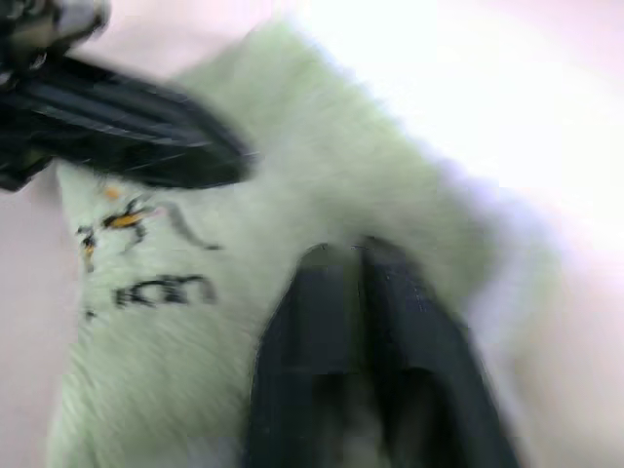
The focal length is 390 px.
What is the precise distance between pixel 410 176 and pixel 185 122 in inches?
2.76

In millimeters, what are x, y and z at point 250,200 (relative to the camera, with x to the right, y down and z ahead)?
(-18, -11, 123)

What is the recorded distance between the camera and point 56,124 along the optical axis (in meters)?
0.11

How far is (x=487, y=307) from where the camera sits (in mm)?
78

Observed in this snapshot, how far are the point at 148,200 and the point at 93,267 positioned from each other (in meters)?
0.03

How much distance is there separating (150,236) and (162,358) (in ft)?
0.15

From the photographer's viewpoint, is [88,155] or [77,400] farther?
[88,155]

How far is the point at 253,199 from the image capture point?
0.402ft

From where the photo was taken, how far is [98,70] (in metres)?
0.12

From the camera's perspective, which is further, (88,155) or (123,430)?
(88,155)

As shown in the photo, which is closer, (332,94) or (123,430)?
(123,430)

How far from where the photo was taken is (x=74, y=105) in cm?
11.3

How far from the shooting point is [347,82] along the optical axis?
0.440 feet

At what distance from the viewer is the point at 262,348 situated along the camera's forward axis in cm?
6.3

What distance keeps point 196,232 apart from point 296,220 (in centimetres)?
3.2

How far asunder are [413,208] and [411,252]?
0.01 metres

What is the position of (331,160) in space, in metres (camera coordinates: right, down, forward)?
(0.008, -0.022, 0.118)

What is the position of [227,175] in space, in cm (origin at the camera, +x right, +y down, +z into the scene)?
(-2.6, -1.9, 12.4)

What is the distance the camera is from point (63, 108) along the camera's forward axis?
11.2cm

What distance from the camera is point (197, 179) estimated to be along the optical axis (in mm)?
124
